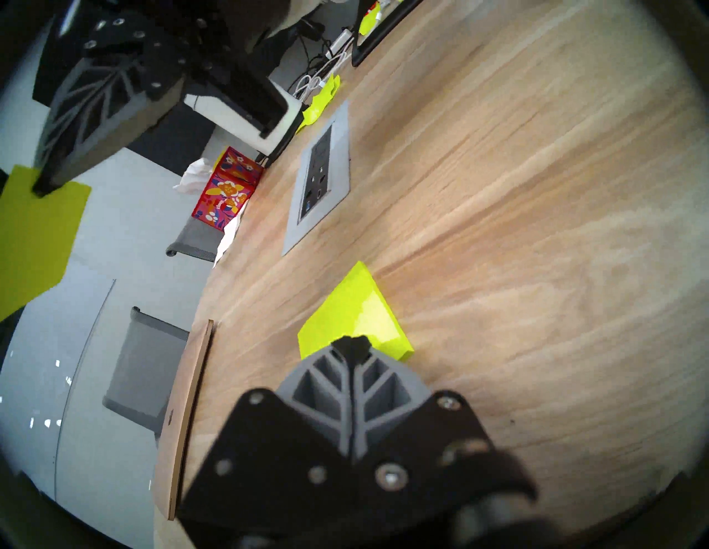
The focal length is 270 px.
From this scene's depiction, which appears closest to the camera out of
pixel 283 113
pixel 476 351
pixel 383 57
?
pixel 476 351

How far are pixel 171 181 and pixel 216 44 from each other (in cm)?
217.4

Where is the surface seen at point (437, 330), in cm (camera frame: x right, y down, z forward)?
(3.7, 2.6, 11.8)

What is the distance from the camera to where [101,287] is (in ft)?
5.59

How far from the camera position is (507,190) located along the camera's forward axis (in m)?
0.12

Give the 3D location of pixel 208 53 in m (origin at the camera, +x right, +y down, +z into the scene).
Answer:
(-0.074, -0.112, 0.114)

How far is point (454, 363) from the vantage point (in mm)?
105

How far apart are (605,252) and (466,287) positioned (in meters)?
0.05

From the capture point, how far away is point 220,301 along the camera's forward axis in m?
0.49

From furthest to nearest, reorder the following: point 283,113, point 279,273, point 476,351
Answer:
1. point 279,273
2. point 283,113
3. point 476,351

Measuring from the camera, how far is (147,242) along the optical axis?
1.79m

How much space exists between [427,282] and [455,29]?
27.5 cm

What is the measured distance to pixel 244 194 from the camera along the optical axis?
2.406ft

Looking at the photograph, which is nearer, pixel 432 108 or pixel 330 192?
pixel 432 108

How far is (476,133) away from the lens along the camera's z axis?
0.15m

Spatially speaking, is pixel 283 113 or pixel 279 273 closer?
pixel 283 113

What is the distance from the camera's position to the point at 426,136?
0.19 metres

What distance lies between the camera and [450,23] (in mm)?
245

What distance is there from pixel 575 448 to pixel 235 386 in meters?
0.29

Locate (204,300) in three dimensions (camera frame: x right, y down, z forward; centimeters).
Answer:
(-37.3, 6.9, 64.8)

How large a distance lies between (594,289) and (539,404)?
4.1cm

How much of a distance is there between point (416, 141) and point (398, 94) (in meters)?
0.11
